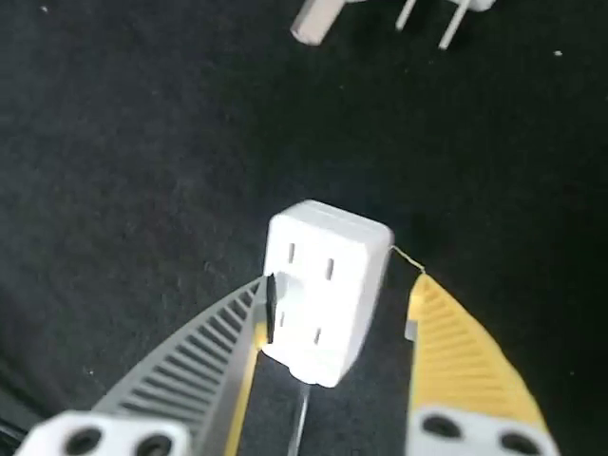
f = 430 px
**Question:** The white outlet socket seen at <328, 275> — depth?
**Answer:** 12.0 cm.

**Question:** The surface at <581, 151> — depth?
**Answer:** 12.8 cm.

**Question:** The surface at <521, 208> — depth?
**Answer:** 13.4 cm.

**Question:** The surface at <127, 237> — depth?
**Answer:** 15.2 cm.

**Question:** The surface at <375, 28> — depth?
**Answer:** 12.8 cm.

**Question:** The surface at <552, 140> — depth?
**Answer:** 12.9 cm.

